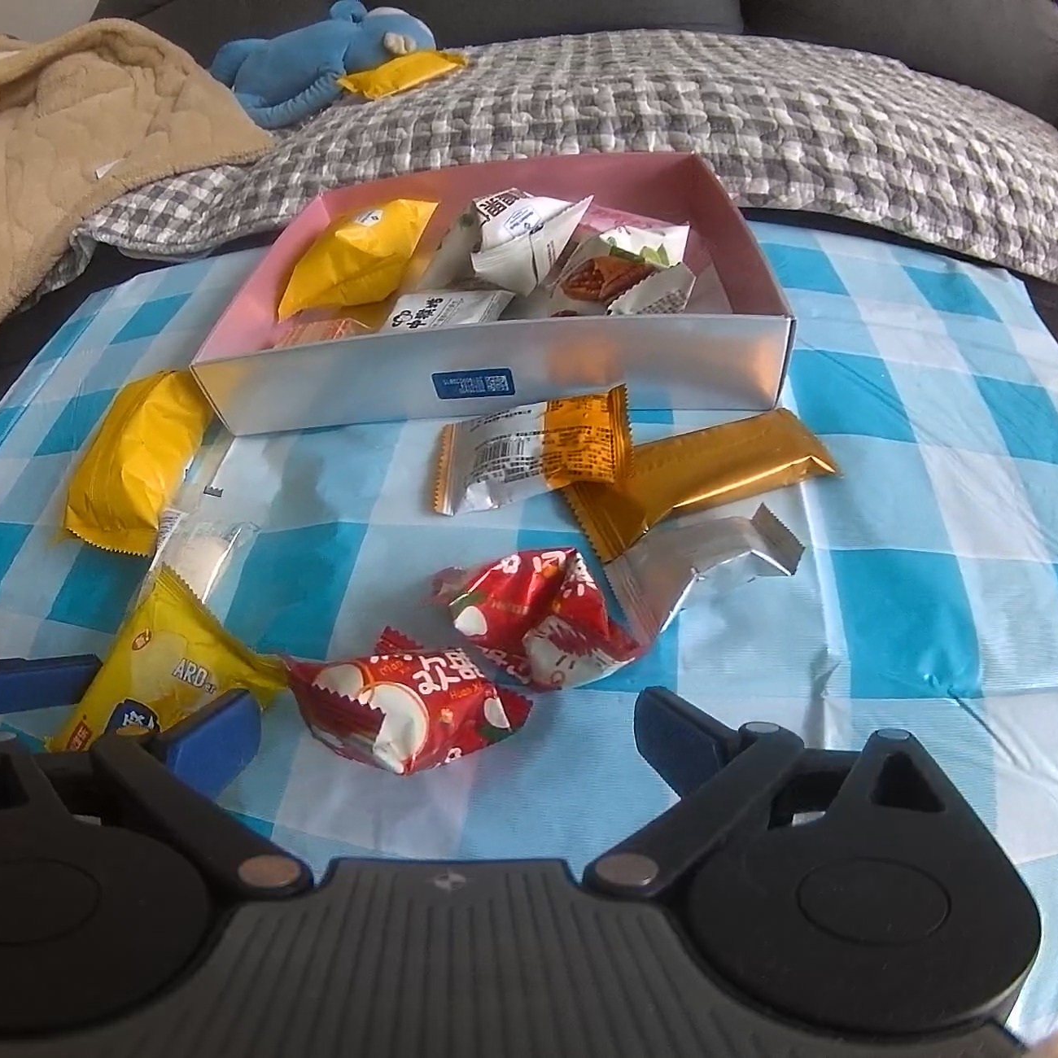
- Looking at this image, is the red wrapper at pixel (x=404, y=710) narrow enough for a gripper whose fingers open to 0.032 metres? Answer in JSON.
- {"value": false}
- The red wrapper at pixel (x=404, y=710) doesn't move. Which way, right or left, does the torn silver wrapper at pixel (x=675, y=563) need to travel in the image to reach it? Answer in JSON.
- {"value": "left"}
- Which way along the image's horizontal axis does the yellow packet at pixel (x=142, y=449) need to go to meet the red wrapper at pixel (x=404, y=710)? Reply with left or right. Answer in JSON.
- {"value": "right"}
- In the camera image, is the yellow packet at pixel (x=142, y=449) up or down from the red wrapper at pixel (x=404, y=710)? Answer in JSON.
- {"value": "up"}
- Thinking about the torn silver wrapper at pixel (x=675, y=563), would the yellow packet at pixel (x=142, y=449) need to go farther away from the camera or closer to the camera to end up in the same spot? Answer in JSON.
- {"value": "closer"}
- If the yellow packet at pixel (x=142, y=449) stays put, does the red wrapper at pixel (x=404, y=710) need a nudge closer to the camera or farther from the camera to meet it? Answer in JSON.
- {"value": "farther"}
